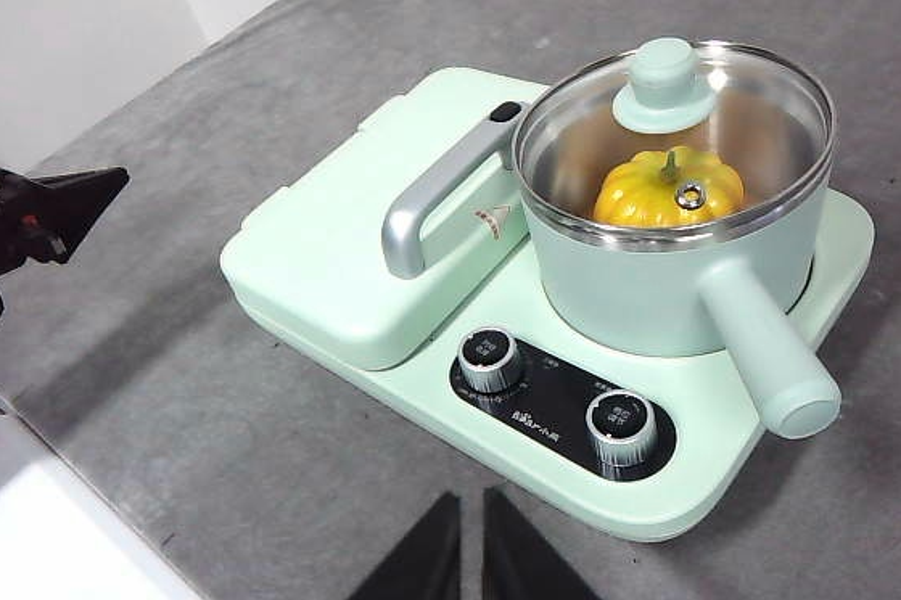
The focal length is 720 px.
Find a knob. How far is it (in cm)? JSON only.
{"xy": [489, 353], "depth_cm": 39.5}
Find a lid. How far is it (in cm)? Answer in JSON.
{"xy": [732, 102], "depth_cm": 38.6}
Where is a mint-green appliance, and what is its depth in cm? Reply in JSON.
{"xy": [449, 328], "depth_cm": 43.8}
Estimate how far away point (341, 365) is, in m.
0.443
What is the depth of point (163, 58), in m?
1.544
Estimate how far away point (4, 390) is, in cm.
58.6
